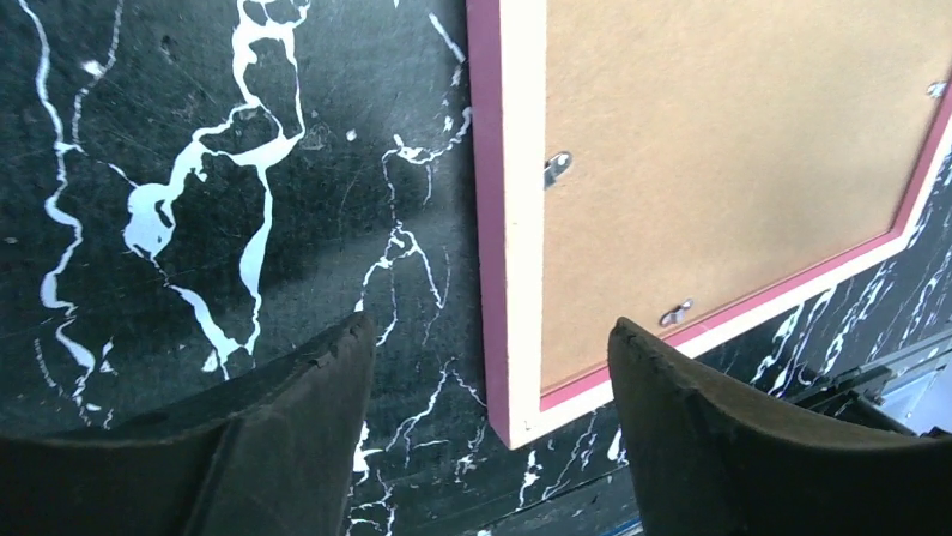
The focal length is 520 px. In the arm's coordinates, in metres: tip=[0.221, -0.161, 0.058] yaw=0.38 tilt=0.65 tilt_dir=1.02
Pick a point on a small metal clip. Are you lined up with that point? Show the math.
Small metal clip: pixel (558, 163)
Spot straight below the gripper: (422, 256)
Error right in the picture ~ 0.049 m
Error up in the picture ~ 0.029 m
Picture right, in the arm's axes = (cos(yaw), sin(yaw)) = (cos(0.38), sin(0.38)) = (0.929, 0.371)
Picture up, in the arm's axes = (-sin(yaw), cos(yaw)) = (-0.371, 0.929)
Move = error right * picture right + error up * picture up = 0.049 * (0.929, 0.371) + 0.029 * (-0.371, 0.929) = (0.035, 0.045) m
Goal = tip + move = (0.221, -0.161) + (0.035, 0.045) = (0.256, -0.116) m
Length of the move = sqrt(0.035**2 + 0.045**2) = 0.057 m
Lined up (within 0.02 m)? 0.057 >= 0.02, so no
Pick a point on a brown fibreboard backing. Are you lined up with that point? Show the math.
Brown fibreboard backing: pixel (741, 106)
Spot straight below the gripper: (422, 256)
Error right in the picture ~ 0.148 m
Error up in the picture ~ 0.039 m
Picture right, in the arm's axes = (cos(yaw), sin(yaw)) = (cos(0.38), sin(0.38)) = (0.929, 0.371)
Picture up, in the arm's axes = (-sin(yaw), cos(yaw)) = (-0.371, 0.929)
Move = error right * picture right + error up * picture up = 0.148 * (0.929, 0.371) + 0.039 * (-0.371, 0.929) = (0.123, 0.091) m
Goal = tip + move = (0.221, -0.161) + (0.123, 0.091) = (0.344, -0.070) m
Length of the move = sqrt(0.123**2 + 0.091**2) = 0.153 m
Lined up (within 0.02 m)? 0.153 >= 0.02, so no
